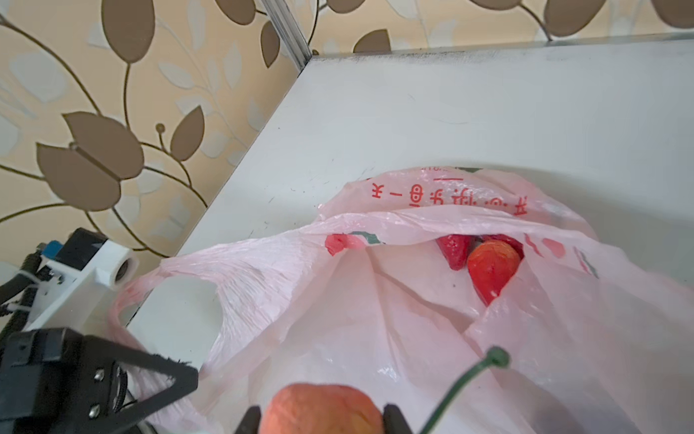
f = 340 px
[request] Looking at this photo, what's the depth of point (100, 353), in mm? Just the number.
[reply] 211
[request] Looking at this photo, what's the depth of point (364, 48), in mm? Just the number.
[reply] 728
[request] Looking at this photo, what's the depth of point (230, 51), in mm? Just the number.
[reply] 700
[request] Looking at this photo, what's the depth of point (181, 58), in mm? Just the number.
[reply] 622
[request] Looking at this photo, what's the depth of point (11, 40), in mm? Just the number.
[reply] 437
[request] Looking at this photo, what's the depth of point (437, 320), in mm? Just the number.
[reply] 352
